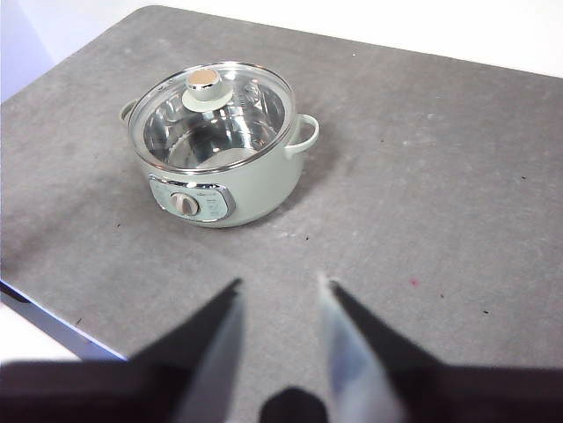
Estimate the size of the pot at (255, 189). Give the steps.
Physical span ≈ 21.9 cm
Opposite edges: (197, 66), (260, 218)
Span in the image = sqrt((260 - 197)^2 + (218 - 66)^2) = 165 px
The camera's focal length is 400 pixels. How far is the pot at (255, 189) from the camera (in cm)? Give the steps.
Distance = focal length * physical span / span in the image = 400 * 21.9 / 165 = 53.1 cm
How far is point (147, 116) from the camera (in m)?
0.58
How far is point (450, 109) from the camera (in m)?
0.71
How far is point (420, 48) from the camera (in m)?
0.82
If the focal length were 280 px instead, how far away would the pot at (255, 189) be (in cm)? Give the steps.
Distance = focal length * physical span / span in the image = 280 * 21.9 / 165 = 37.2 cm
